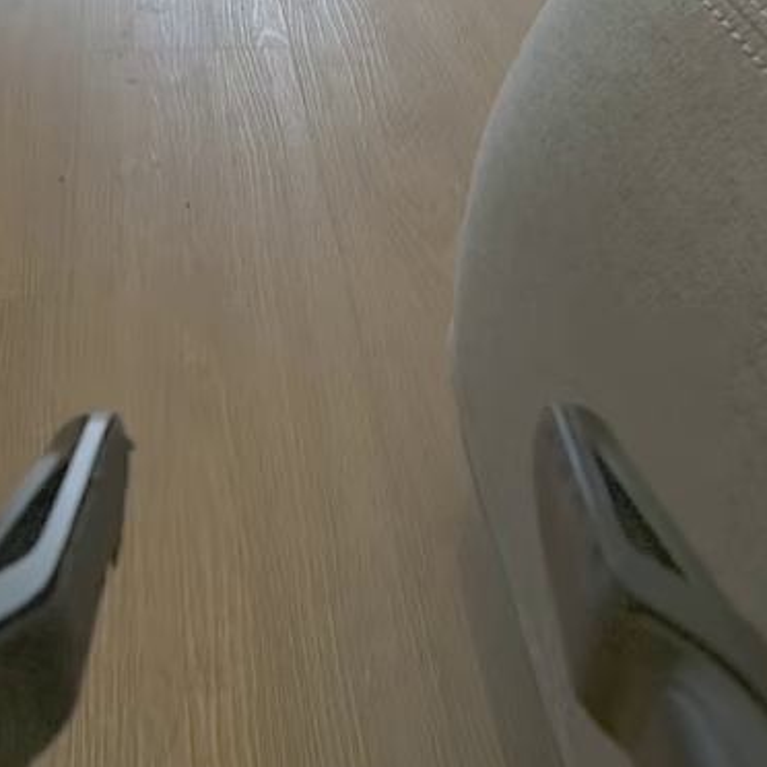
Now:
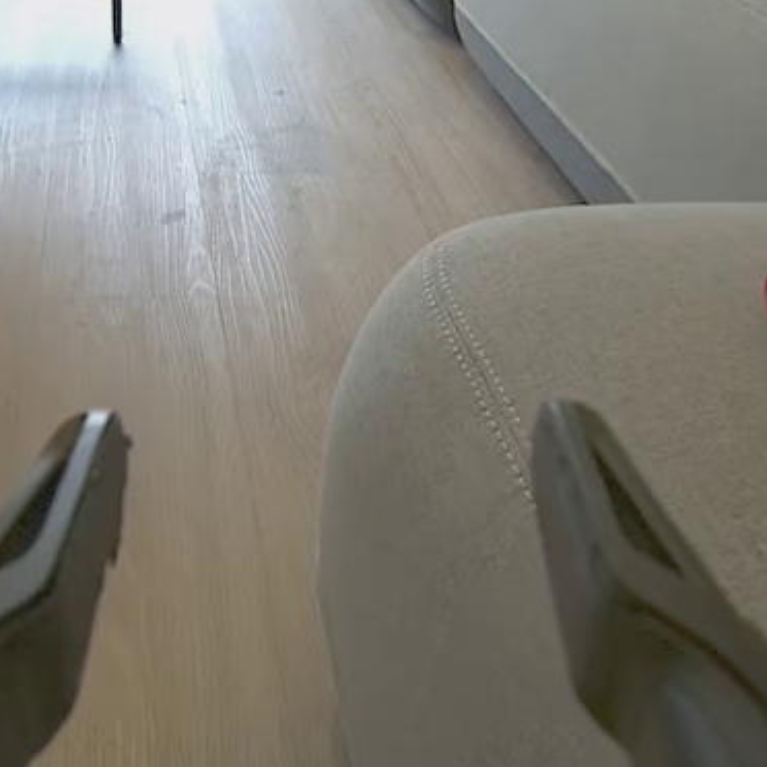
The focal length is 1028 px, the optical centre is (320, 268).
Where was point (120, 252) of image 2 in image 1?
out of view
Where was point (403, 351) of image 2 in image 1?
[623, 45]
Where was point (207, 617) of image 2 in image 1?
[299, 412]
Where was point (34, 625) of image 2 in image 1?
on the gripper
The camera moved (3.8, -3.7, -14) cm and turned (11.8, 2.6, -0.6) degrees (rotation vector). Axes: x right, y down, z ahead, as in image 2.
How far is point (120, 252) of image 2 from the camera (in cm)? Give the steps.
In image 1: out of view, so can't triangulate
Estimated depth: about 109.0 cm
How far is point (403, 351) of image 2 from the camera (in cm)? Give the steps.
In image 1: (623, 45)
Lens distortion: small
Corrected for the turn = (623, 45) rotated by (-11.8, -2.6, 0.6) degrees = (568, 264)
Shift in x = 568 - 403 = 165 px
Pixels from centre = 568 - 320 = 248 px
Depth = (focal length * move right - pixels from centre * move ahead) / shift = (1028 * 3.8 - 248 * (-14)) / 165 = (3906.4 - (-3472)) / 165 = 7378.4 / 165 = 44.7 cm
